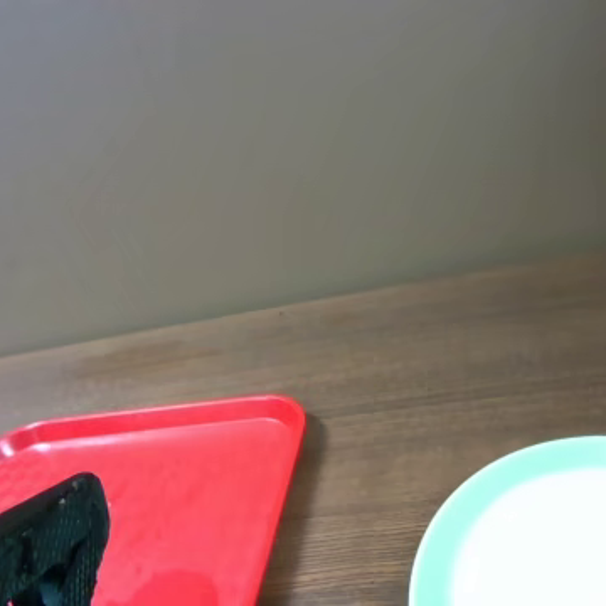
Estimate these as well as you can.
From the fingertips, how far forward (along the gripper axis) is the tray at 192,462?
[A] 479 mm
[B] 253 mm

[B]

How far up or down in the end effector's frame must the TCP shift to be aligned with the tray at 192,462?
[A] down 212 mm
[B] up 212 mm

[A]

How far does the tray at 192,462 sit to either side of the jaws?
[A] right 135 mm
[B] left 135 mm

[B]

